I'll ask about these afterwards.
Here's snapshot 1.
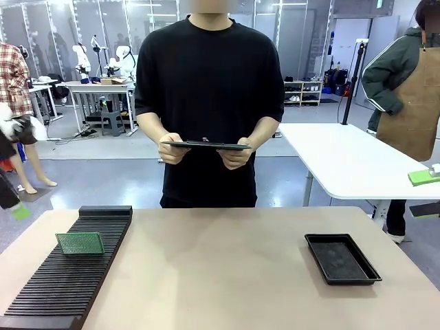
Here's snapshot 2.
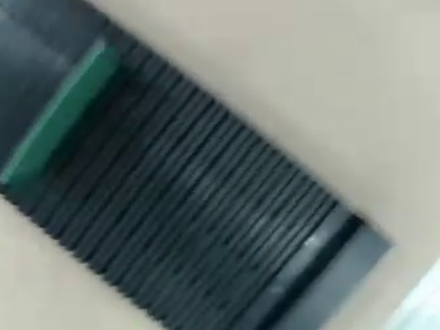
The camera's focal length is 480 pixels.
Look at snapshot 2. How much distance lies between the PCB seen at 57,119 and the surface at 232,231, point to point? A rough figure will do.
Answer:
Approx. 160 mm
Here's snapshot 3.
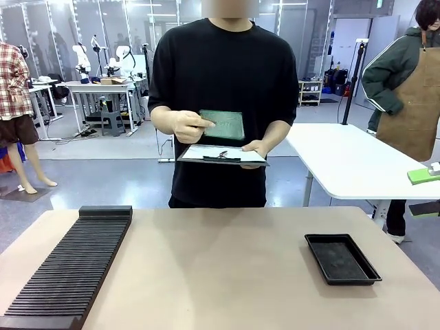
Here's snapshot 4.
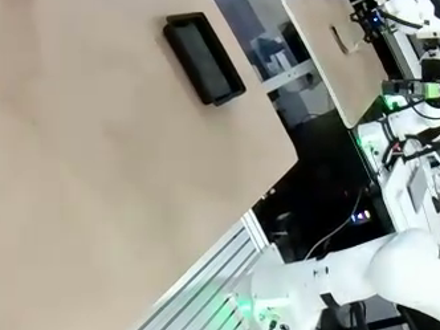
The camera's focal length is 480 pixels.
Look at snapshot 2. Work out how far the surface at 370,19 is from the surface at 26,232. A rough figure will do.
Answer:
Approx. 353 mm
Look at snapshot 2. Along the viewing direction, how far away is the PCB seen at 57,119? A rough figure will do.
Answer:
Approx. 339 mm
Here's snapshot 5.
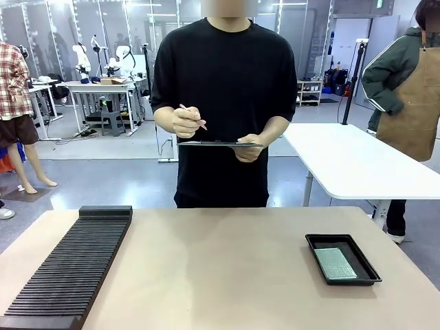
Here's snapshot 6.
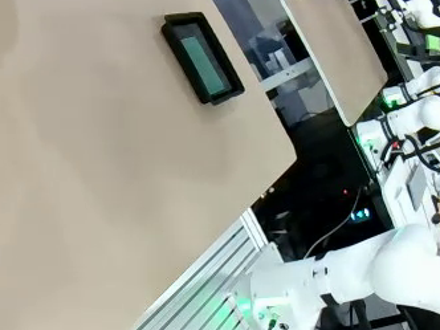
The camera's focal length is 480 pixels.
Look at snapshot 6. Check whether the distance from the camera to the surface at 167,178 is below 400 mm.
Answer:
No
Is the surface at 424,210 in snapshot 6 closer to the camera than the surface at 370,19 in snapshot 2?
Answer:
No
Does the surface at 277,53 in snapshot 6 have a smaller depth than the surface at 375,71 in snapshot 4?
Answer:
Yes
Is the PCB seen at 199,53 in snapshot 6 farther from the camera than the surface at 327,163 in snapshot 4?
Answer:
No
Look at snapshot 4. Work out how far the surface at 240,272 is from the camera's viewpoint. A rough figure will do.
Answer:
Approx. 1034 mm
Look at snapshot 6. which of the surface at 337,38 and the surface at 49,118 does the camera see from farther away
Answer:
The surface at 337,38
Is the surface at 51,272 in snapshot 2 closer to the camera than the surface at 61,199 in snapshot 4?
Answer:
Yes
